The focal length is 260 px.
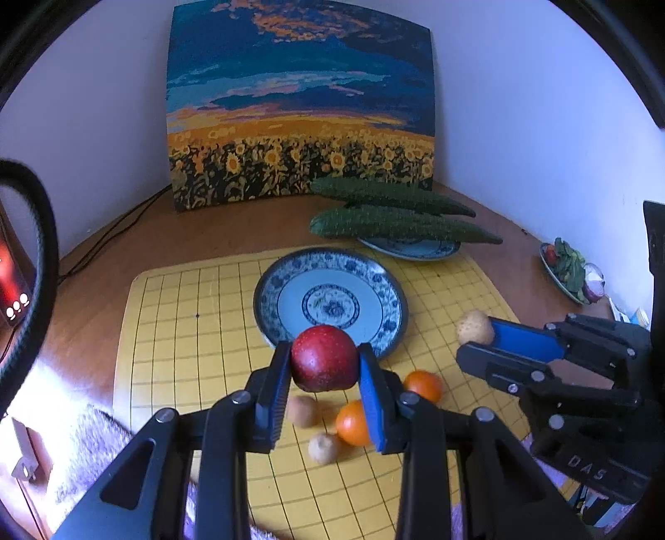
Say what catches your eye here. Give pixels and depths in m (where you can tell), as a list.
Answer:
- purple towel (83, 449)
- red apple (324, 362): 0.102 m
- empty blue-and-white plate (287, 287): 0.258 m

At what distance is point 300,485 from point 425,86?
61.9 cm

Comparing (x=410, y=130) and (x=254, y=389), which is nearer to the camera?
(x=254, y=389)

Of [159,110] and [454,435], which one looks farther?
[159,110]

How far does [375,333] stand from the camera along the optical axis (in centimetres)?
23.1

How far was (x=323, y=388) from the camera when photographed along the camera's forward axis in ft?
0.342

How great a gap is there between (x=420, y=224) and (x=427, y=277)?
0.216 feet

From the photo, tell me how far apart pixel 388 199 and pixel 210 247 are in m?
0.256

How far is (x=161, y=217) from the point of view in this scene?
34.6 centimetres

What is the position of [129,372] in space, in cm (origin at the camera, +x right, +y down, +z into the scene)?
(-17.9, 8.3, 17.6)

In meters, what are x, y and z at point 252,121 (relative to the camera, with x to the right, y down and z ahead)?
(-0.107, -0.248, 0.323)

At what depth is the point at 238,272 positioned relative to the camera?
0.896ft

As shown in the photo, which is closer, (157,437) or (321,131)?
(157,437)

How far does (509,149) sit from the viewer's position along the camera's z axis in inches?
14.84

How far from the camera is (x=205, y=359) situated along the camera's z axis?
0.656 ft

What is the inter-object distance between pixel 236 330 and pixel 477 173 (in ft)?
1.878

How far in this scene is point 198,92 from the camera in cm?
27.0

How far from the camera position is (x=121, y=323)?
0.211 m
